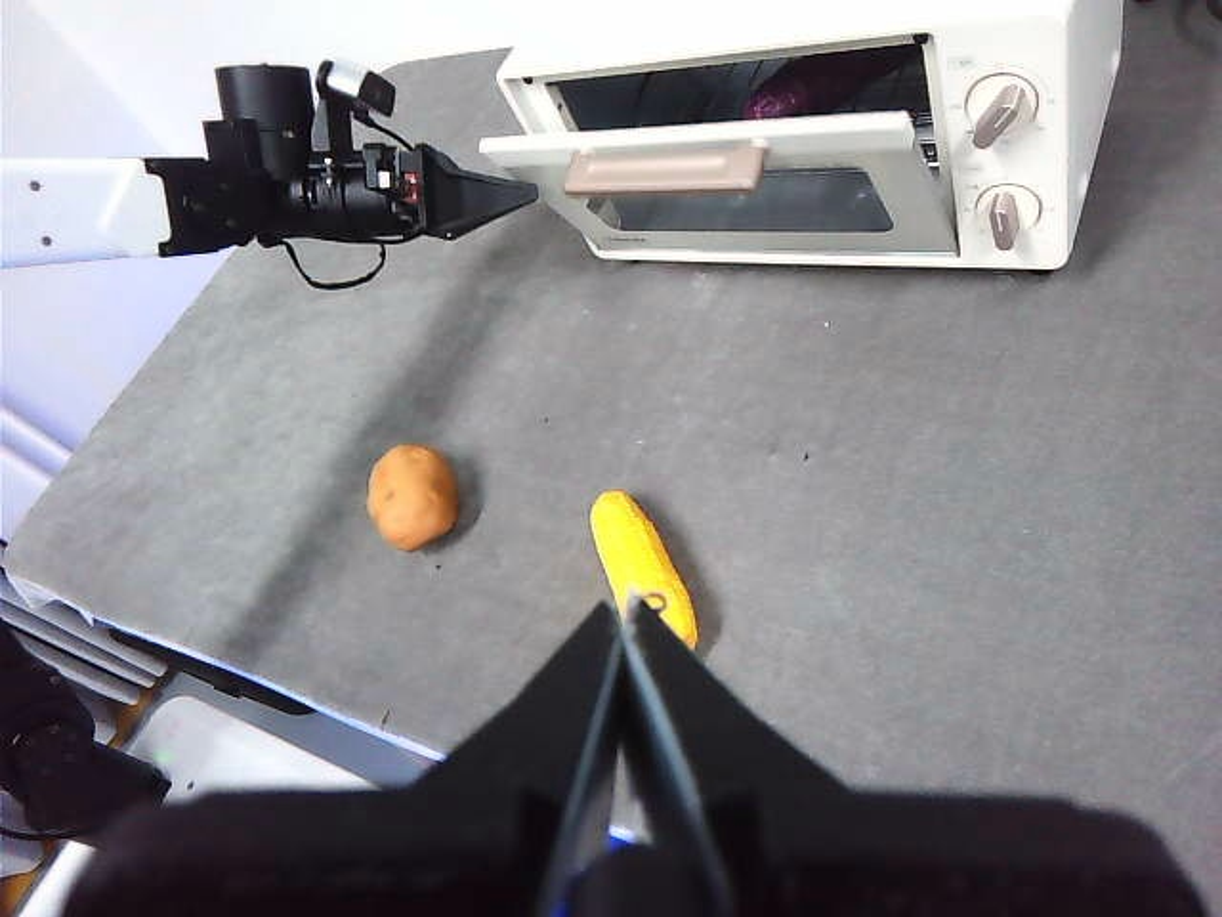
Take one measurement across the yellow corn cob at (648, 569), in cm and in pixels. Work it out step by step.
Actual span ≈ 3.9 cm
Edge pixels: (612, 588), (668, 559)
Span in pixels = √((668 − 612)² + (588 − 559)²) = 63 px
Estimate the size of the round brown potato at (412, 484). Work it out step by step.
Actual span ≈ 7.8 cm
Edge pixels: (412, 446), (412, 549)
Span in pixels = 549 − 446 = 103 px
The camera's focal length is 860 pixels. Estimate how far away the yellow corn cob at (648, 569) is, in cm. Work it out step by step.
Depth = focal length × actual span / span in pixels = 860 × 3.9 / 63 = 53.2 cm
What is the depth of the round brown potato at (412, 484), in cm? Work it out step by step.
Depth = focal length × actual span / span in pixels = 860 × 7.8 / 103 = 65.1 cm
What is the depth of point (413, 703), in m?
0.577
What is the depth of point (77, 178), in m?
0.492
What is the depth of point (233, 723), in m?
0.632
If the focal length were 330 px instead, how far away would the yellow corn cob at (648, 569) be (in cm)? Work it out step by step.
Depth = focal length × actual span / span in pixels = 330 × 3.9 / 63 = 20.4 cm
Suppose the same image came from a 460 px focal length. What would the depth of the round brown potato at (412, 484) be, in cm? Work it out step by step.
Depth = focal length × actual span / span in pixels = 460 × 7.8 / 103 = 34.8 cm
